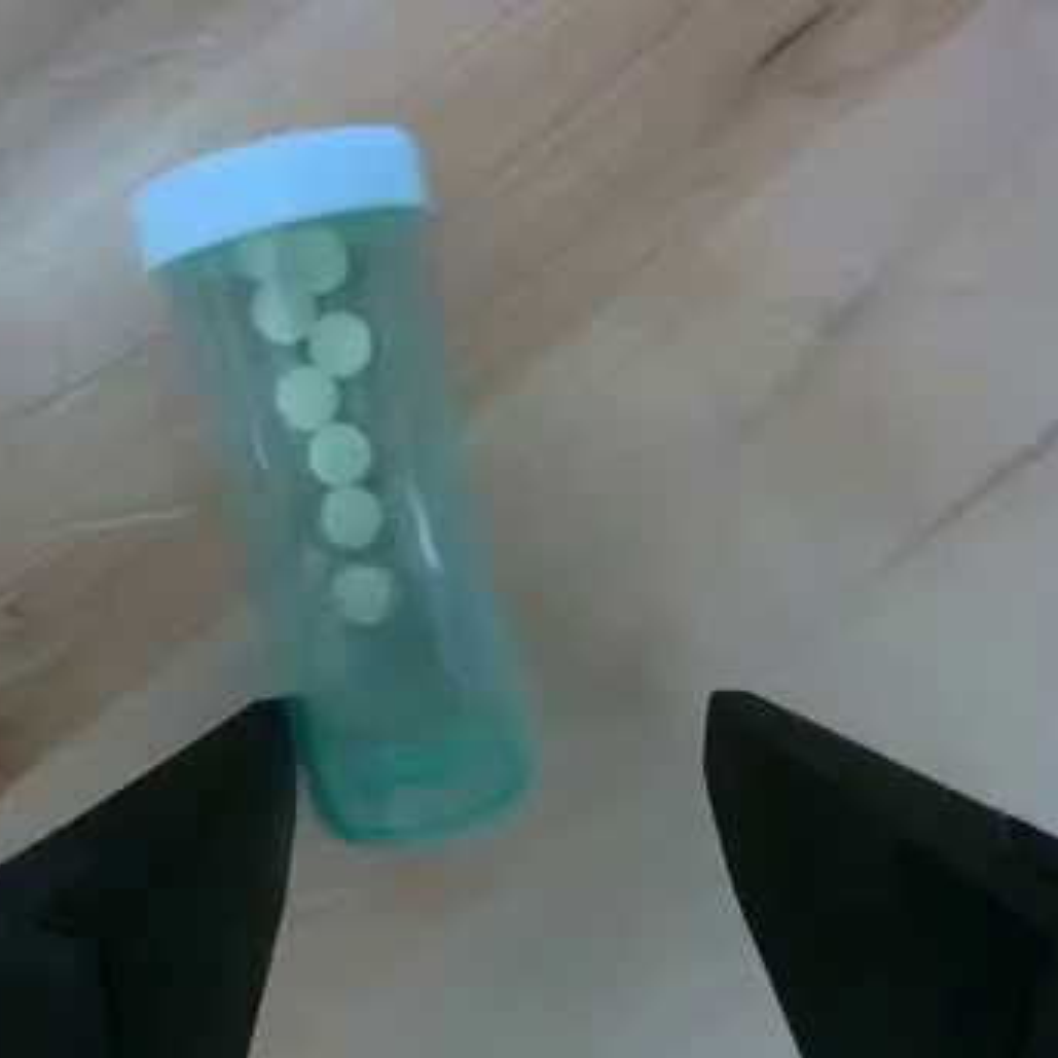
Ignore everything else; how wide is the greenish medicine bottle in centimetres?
2.5 centimeters
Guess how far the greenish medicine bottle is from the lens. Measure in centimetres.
9.5 centimeters
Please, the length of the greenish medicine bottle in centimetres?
7.4 centimeters
